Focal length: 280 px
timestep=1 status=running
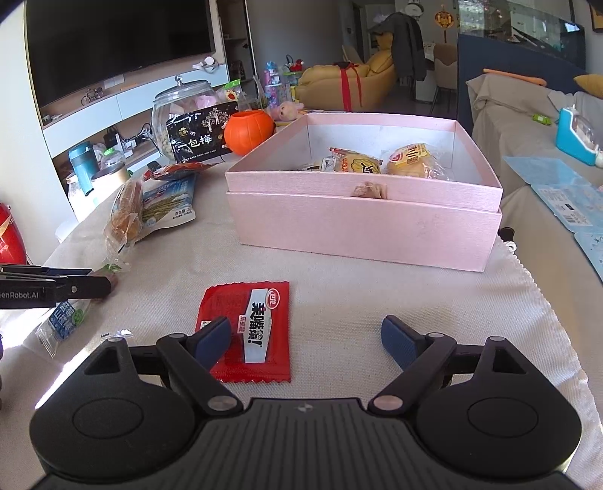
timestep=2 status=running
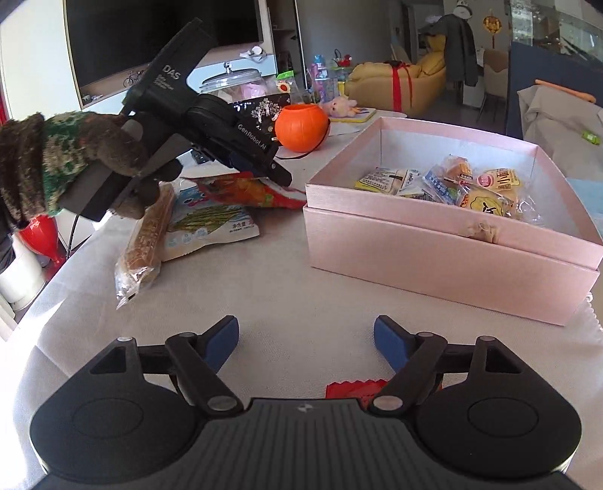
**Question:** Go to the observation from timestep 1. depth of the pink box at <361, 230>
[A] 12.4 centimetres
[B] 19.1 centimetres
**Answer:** B

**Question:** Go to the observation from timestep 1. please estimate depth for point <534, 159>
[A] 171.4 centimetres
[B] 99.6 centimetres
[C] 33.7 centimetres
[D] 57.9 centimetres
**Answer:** D

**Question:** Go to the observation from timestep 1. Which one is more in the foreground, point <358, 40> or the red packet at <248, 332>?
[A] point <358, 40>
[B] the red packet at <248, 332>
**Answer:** B

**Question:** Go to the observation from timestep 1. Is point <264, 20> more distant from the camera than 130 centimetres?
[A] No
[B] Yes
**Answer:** B

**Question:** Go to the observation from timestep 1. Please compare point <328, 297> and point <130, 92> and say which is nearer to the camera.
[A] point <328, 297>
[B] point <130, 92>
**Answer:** A

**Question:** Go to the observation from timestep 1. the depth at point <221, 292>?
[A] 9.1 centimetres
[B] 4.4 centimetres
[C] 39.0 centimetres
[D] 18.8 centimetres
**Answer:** D

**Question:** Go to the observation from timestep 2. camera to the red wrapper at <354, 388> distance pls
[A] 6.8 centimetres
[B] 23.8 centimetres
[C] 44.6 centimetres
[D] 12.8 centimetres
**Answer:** D

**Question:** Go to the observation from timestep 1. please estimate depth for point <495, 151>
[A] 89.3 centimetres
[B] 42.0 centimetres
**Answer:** A

